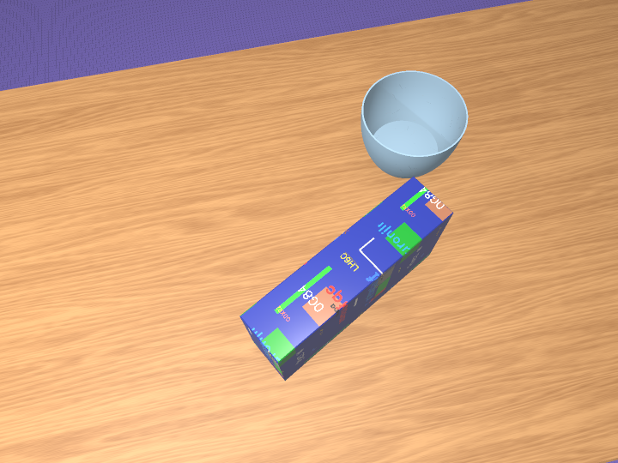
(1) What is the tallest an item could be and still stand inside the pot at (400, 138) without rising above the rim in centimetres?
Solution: 7 cm.
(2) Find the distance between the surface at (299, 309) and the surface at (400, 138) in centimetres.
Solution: 30 cm.
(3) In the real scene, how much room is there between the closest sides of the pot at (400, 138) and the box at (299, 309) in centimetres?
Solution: 4 cm.
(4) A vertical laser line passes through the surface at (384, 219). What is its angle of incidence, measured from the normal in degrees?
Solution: 0°.
